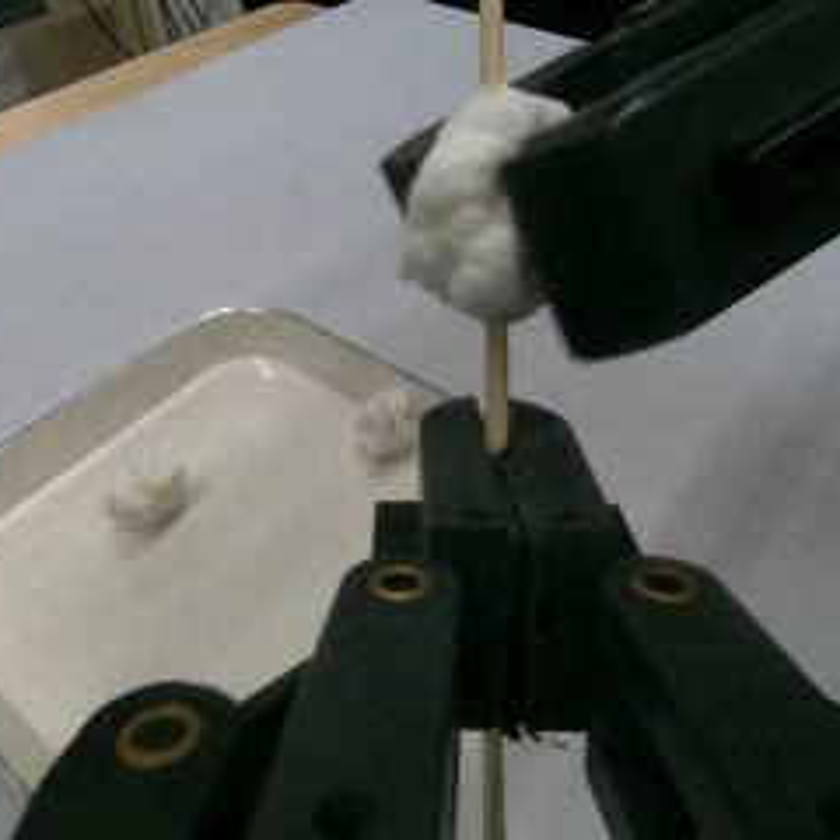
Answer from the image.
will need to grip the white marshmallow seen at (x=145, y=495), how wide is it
2.0 cm.
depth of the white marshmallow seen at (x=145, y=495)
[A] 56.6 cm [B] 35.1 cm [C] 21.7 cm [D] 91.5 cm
C
